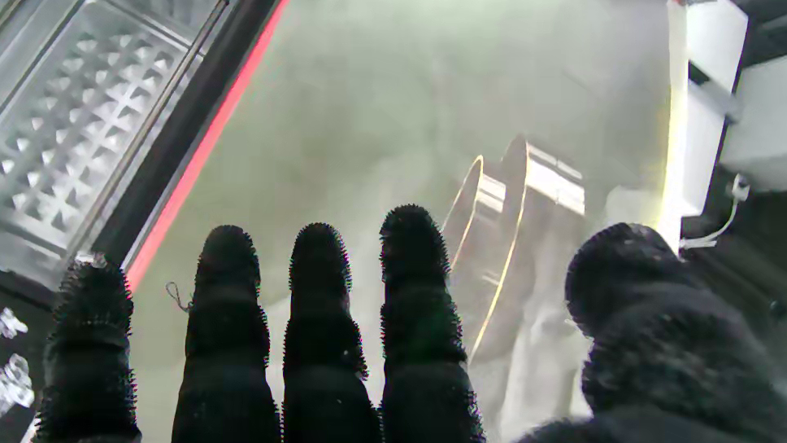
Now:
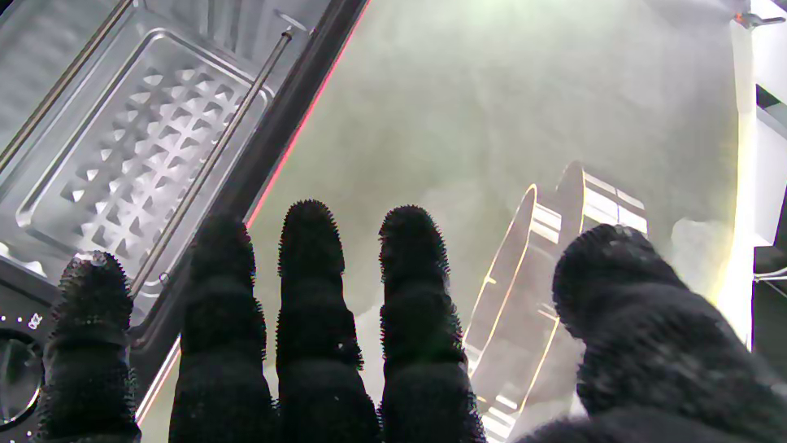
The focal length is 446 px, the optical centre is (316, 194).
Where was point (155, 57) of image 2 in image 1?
[88, 21]
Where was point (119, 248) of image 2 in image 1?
[55, 221]
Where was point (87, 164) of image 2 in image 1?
[16, 134]
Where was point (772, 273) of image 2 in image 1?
[699, 239]
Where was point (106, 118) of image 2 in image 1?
[37, 85]
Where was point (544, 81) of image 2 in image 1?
[492, 55]
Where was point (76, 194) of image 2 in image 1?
[6, 165]
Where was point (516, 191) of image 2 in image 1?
[464, 163]
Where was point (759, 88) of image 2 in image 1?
[691, 65]
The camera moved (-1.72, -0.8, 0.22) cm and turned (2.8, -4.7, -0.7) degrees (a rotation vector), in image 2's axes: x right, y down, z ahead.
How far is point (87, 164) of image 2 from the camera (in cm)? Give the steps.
Same point in image 1: (16, 134)
Lens distortion: small
Corrected for the turn = (16, 134) rotated by (-2.8, 4.7, 0.7) degrees = (68, 155)
Shift in x = 68 − 87 = -19 px
Pixels from centre = 68 − 316 = -248 px
Depth = (focal length × move right − pixels from centre × move ahead) / shift = (446 × (-1.72) − (-248) × 0.22) / (-19) = (-767.12 − (-54.56)) / (-19) = -712.56 / (-19) = 37.5 cm
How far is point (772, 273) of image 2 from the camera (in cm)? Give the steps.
Same point in image 1: (699, 239)
Lens distortion: too large to triangulate
Estimated depth ≈ 185.0 cm
